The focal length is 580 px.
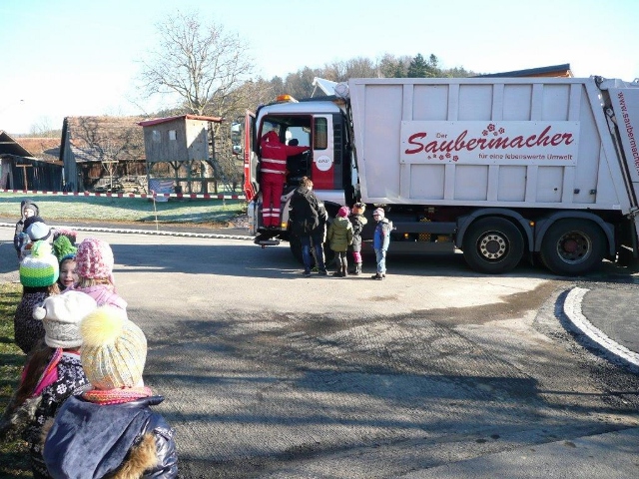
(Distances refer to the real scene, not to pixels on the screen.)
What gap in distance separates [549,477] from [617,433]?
100 centimetres

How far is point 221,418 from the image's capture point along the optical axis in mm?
4738

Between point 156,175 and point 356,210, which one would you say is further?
point 156,175

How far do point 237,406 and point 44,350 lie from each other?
186 cm

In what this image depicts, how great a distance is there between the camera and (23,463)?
12.9ft

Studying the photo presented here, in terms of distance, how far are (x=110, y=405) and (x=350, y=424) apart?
2529mm

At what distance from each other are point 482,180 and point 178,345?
6632 millimetres

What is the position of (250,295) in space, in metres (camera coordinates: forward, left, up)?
(9.02, 1.07, -0.87)

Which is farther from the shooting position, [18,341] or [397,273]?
[397,273]

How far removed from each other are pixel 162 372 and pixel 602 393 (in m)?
4.13

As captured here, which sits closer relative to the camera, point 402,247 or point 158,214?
point 402,247

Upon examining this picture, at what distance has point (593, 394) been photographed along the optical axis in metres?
5.25

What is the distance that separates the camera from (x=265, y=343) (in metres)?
6.66

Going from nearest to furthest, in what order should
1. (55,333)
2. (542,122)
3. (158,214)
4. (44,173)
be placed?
(55,333) → (542,122) → (158,214) → (44,173)

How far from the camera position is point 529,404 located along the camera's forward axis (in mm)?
5023

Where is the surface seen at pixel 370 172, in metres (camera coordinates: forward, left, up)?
(10.97, -0.97, 1.27)

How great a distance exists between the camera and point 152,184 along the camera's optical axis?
2800cm

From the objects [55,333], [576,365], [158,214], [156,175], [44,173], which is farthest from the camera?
[44,173]

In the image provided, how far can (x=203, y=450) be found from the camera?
421 centimetres

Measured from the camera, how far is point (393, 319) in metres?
7.70

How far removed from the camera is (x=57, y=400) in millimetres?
3309

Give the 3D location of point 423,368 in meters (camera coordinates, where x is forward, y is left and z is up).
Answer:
(5.88, -1.05, -1.30)

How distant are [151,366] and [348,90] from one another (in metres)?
6.78
